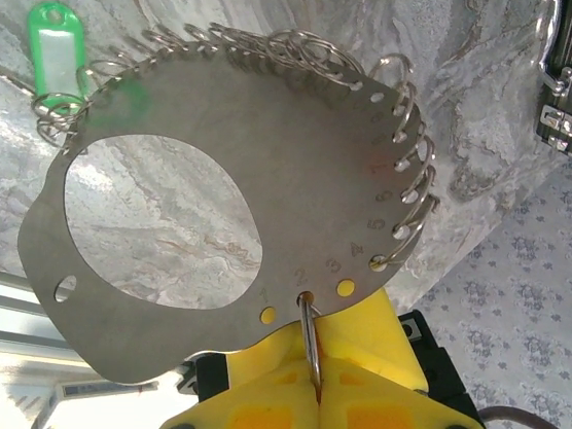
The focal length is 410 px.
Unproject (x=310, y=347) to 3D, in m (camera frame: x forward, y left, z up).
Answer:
(0.084, -0.005, -0.028)

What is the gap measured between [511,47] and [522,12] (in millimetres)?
32

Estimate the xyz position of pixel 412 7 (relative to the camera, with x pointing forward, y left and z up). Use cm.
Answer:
(28.8, -9.1, 15.0)

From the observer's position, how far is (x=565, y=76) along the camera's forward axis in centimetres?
39.3

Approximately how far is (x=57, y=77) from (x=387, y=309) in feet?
0.644

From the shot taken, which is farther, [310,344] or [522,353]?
[522,353]

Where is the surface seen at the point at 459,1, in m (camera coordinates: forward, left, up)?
(0.307, -0.135, 0.166)

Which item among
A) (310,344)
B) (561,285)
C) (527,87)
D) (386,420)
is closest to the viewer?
(386,420)

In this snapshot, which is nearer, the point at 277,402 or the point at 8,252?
the point at 277,402

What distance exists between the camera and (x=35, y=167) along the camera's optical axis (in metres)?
0.228

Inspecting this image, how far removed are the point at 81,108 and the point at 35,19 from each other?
0.042 m

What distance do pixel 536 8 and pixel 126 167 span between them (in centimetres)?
37.9

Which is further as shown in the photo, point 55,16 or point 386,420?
point 55,16

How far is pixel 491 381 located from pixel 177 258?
0.574 meters

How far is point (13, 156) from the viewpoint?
0.720ft

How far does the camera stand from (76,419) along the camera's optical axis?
14.36 inches

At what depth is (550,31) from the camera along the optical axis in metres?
0.378

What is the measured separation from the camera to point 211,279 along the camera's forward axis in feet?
1.189

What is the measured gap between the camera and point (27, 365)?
0.316m

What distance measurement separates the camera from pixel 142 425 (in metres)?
0.438

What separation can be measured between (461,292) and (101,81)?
2.235 ft

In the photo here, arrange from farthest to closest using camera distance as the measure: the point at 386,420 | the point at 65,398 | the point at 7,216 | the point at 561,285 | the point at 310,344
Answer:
the point at 561,285, the point at 65,398, the point at 7,216, the point at 310,344, the point at 386,420

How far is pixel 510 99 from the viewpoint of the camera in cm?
42.8
